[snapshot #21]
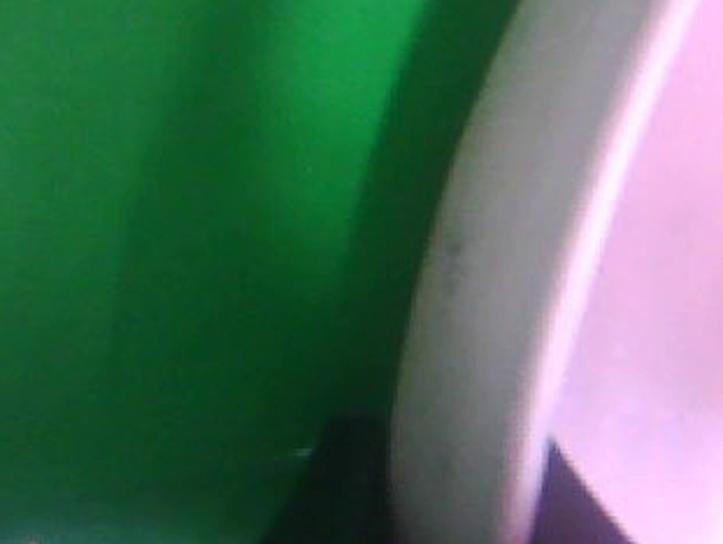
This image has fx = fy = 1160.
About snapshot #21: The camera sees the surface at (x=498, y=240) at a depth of 87 millimetres.
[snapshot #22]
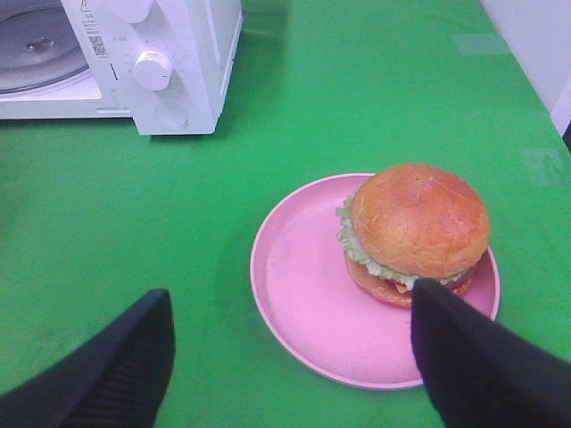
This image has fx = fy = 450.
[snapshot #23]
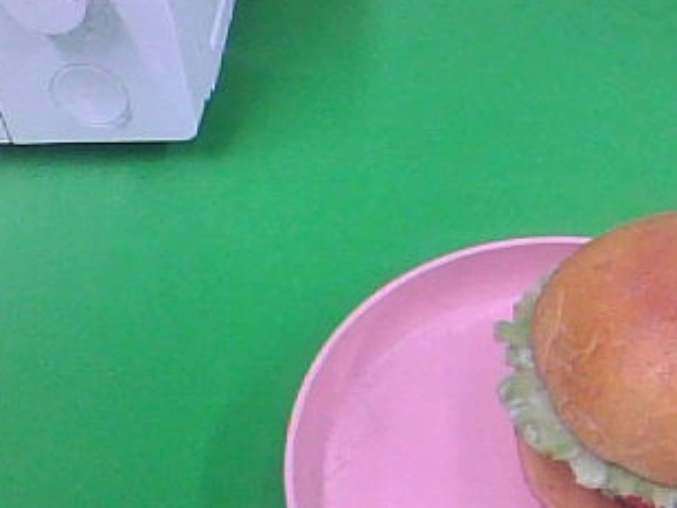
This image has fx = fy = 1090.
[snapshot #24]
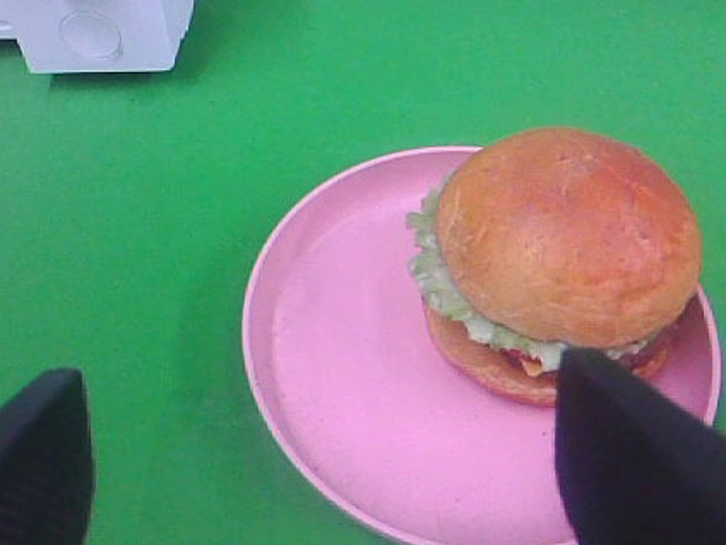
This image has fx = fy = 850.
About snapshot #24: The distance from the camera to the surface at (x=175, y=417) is 397 millimetres.
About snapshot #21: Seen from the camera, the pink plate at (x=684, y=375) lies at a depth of 132 millimetres.
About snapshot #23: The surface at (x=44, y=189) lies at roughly 543 millimetres from the camera.
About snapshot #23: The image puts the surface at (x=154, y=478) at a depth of 423 millimetres.
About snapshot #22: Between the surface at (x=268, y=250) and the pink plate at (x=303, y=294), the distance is 55 millimetres.
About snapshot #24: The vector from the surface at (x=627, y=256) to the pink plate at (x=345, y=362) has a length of 141 millimetres.
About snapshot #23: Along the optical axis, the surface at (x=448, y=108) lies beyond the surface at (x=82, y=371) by 102 millimetres.
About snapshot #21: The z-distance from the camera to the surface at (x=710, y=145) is 126 millimetres.
